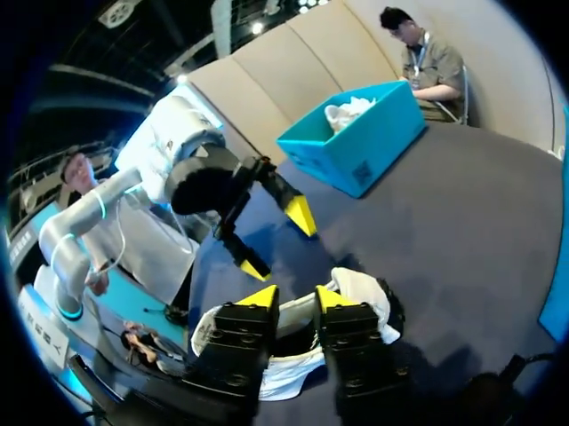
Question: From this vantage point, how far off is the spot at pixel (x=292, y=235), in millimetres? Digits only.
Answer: 445

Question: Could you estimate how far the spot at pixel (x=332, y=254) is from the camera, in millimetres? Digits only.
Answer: 332

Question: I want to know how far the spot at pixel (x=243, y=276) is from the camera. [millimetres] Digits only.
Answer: 465

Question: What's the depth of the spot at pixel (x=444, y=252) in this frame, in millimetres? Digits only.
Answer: 196

